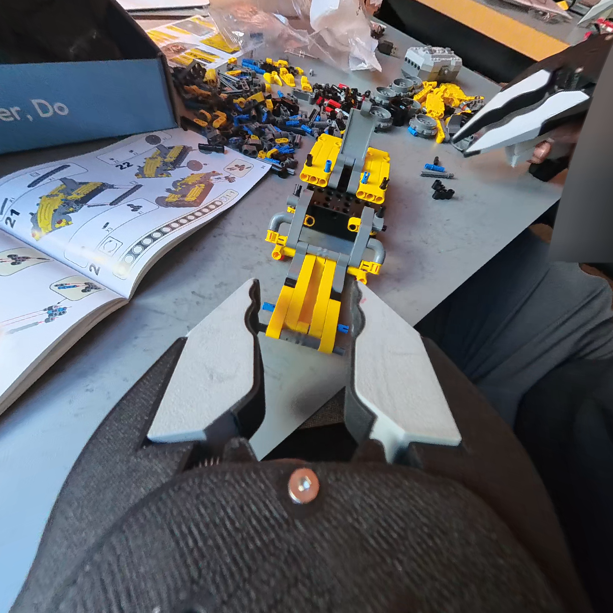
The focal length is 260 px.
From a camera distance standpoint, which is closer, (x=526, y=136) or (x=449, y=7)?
(x=526, y=136)

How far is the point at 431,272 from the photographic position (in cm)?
22.3

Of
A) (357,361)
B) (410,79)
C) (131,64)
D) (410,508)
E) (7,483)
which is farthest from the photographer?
(410,79)

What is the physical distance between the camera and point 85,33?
0.254m

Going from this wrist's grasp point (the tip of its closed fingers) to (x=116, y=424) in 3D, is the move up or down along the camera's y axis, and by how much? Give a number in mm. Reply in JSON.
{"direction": "down", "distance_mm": 44}

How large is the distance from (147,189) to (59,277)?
9.6 cm

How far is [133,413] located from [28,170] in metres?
0.234

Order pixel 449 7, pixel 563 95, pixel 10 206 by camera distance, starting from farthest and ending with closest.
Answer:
pixel 449 7
pixel 563 95
pixel 10 206

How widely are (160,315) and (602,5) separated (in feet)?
3.204

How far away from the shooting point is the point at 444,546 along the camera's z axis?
0.139 feet

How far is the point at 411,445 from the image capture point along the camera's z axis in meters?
0.061

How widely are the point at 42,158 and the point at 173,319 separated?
0.191m

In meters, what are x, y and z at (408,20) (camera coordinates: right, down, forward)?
(0.241, -0.672, 0.605)

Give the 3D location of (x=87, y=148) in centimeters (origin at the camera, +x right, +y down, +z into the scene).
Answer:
(-19.4, -14.0, 22.8)

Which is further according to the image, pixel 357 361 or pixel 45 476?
pixel 45 476

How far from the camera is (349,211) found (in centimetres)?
20.1

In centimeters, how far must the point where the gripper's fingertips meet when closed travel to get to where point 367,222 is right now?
7.4

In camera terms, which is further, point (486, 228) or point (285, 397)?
point (486, 228)

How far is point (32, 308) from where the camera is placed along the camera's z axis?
13.6 cm

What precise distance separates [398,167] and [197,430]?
0.334m

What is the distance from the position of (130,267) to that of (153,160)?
13.0 cm

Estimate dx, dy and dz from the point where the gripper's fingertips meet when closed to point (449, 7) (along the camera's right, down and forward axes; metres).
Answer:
(0.286, -0.585, 0.364)

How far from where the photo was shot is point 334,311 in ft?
0.541

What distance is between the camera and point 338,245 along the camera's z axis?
21.1 centimetres

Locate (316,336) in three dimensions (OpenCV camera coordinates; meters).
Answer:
(0.006, 0.018, 0.156)

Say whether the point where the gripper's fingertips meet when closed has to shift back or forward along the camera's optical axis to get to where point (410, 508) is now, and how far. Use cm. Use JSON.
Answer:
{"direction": "back", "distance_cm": 10.5}

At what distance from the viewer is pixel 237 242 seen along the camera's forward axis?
0.203 metres
